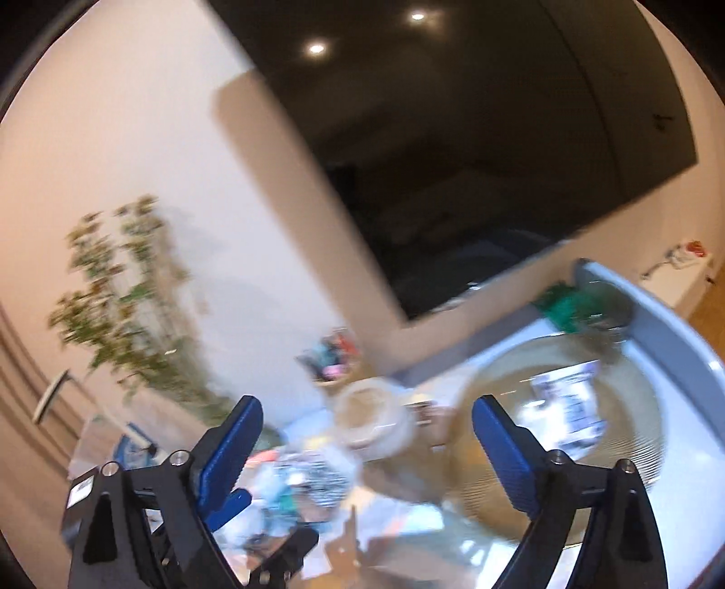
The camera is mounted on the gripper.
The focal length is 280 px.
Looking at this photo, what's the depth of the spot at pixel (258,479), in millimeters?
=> 402 mm
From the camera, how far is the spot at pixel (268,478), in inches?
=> 15.5 in
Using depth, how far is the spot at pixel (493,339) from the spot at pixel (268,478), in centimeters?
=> 46.0 cm
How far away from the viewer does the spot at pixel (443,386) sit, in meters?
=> 0.448 m
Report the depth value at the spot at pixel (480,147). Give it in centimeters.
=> 24.0 cm
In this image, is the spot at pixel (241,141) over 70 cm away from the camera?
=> no
